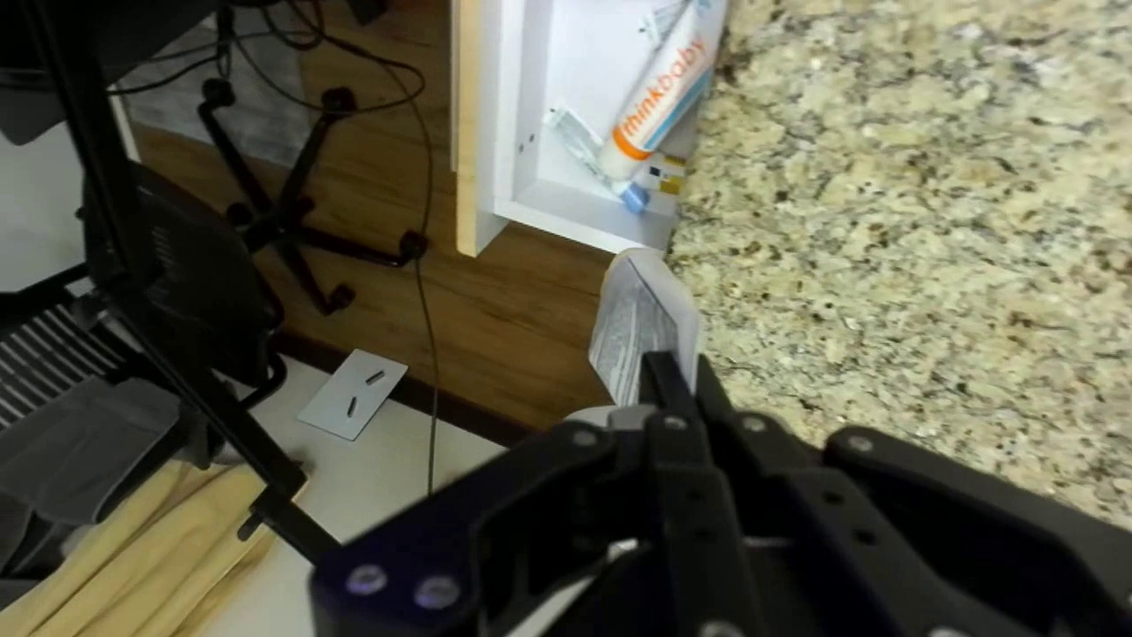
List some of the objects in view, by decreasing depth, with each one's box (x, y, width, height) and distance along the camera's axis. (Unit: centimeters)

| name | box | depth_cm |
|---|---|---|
| white wall plate | [298, 349, 110, 92] | 191.5 |
| gray cloth | [119, 4, 192, 163] | 169.5 |
| gray cloth | [0, 378, 179, 148] | 127.6 |
| white drawer | [453, 0, 242, 256] | 47.1 |
| white sunscreen tube | [598, 0, 129, 181] | 43.8 |

